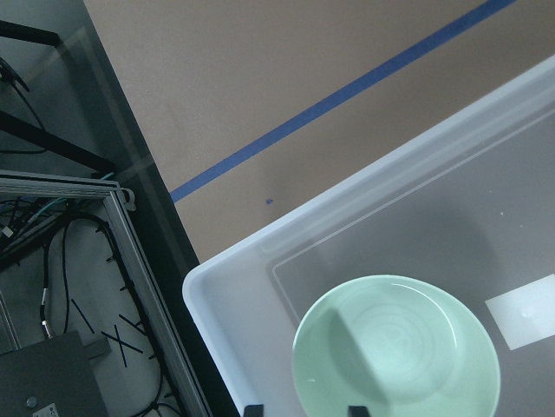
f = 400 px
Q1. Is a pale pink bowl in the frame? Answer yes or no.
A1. No

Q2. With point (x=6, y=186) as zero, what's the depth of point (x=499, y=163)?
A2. -64.6 cm

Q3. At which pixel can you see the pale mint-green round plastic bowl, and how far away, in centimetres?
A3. (x=395, y=347), 27.8 cm

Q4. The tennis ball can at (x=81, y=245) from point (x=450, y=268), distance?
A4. Not in frame

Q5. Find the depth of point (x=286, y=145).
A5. 31.3 cm

